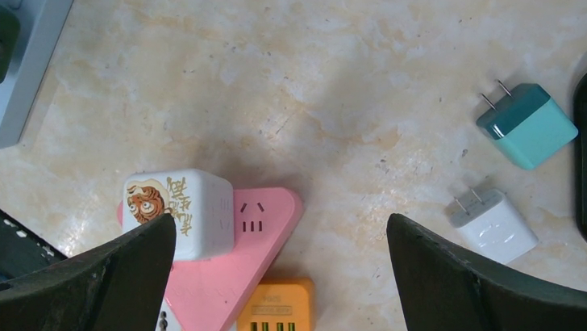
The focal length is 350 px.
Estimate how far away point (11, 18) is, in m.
0.245
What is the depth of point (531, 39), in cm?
23.7
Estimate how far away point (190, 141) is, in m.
0.296
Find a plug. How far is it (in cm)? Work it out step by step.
Position in the image: (526, 127)
Endpoints: (503, 98), (551, 155)
Span in the image = √((551 - 503)² + (155 - 98)²) = 75 px
True span ≈ 4.9 cm
Distance = focal length × true span / span in the image = 350 × 4.9 / 75 = 22.9 cm
